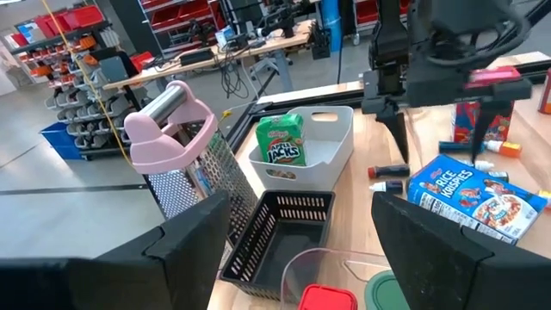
Q1. If tape were laid horizontally from the left edge of the picture, which would it reach only using more tape, the green lid at (391, 295) or the green cereal packet at (280, 137)?
A1. the green lid

Q2. Making a collage where they overlap and the real depth order is kept, which of the red lid at (322, 297) or the green cereal packet at (280, 137) goes behind?
A2. the green cereal packet

Q3. If the green cereal packet at (280, 137) were stacked directly on top of the green lid at (391, 295), which way would the green cereal packet at (280, 137) have to shift sideways in the image: left or right?
A3. right

Q4. Suppose the green cereal packet at (280, 137) and the red lid at (322, 297) traded spots. Would the green cereal packet at (280, 137) then be nearer the camera than the red lid at (322, 297)?
A4. yes

